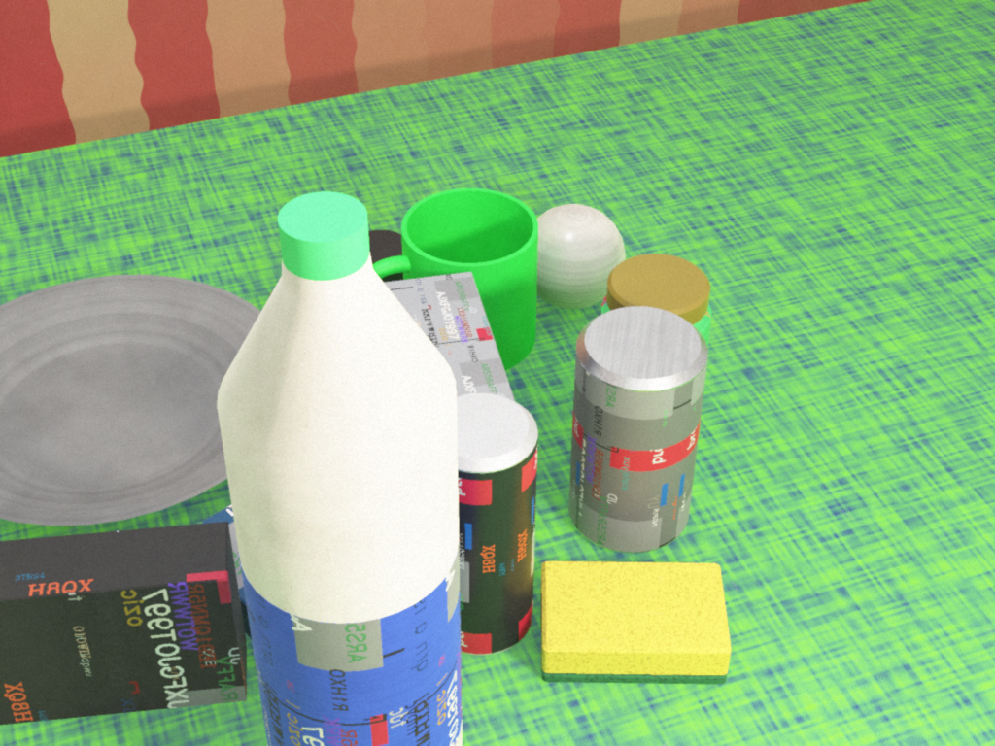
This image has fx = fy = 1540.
**Question:** closer one? the plate near (x=114, y=396) / the can near (x=635, y=427)
Reply in plain English.
**Answer:** Looking at the plate near (x=114, y=396) and the can near (x=635, y=427), the camera sits closer to the can.

**Question:** Give the depth of the bottle near (x=345, y=497) relative to the camera. [m] Reply in plain English.
**Answer:** The camera depth at the bottle near (x=345, y=497) is 0.544 m.

**Question:** Does the gap between the lens and the sponge near (x=634, y=623) exceed 0.6 m? Return a boolean.
**Answer:** True

**Question:** Could you check which is nearer to the camera, the point at (x=755, y=104) or the point at (x=652, y=352)? Reply in plain English.
**Answer:** Of the point at (x=755, y=104) and the point at (x=652, y=352), the camera is closer to the point at (x=652, y=352).

